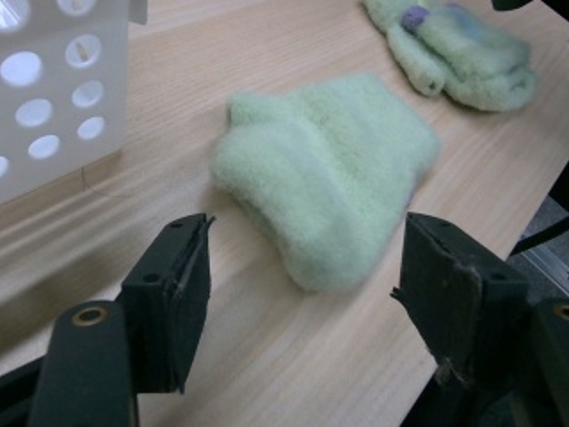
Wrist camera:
> need width of the green sock near (x=328, y=168)
Options: 4 cm | 8 cm
8 cm
> What's the camera depth reading for the green sock near (x=328, y=168)?
Options: 15 cm | 7 cm
15 cm
